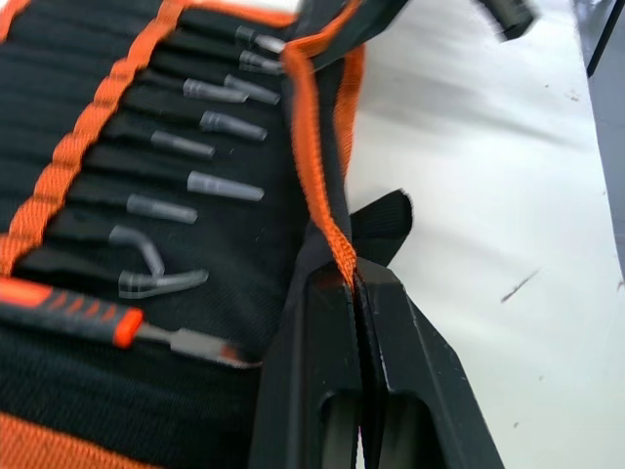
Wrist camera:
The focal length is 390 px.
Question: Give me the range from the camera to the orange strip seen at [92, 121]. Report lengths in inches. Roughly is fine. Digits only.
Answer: 6

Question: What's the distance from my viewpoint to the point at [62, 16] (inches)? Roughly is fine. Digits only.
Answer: 7

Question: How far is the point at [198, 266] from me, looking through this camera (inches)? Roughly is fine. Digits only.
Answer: 5

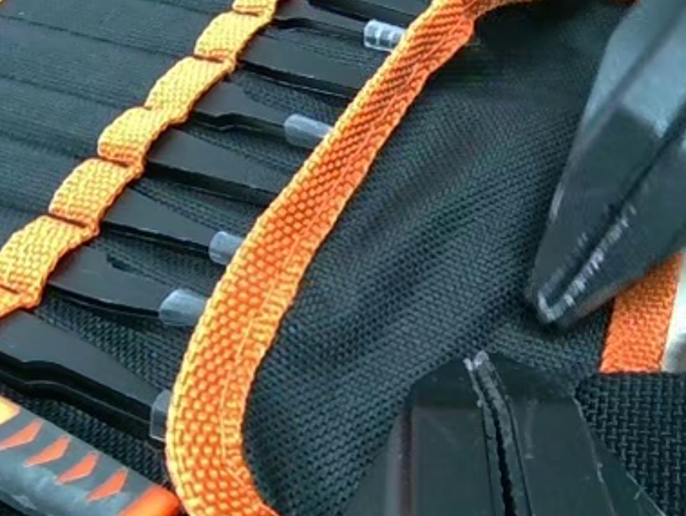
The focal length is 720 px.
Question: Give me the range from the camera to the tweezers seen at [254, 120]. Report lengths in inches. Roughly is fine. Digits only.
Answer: 6

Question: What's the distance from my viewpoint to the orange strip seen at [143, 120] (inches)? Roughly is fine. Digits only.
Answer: 6

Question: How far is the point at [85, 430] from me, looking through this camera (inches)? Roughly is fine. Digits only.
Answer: 4

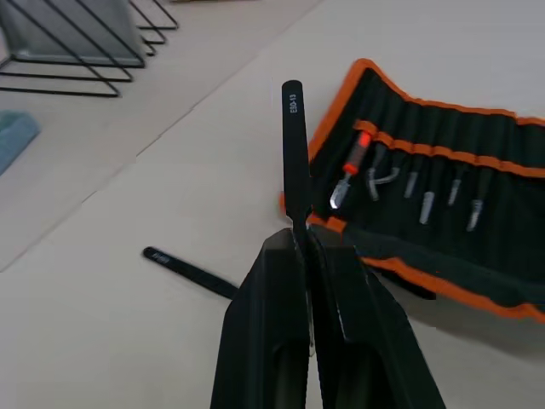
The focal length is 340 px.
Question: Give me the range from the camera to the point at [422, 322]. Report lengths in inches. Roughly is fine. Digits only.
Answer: 7

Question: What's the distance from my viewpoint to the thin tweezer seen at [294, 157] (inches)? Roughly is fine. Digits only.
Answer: 5

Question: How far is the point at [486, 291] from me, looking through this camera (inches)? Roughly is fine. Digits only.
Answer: 7

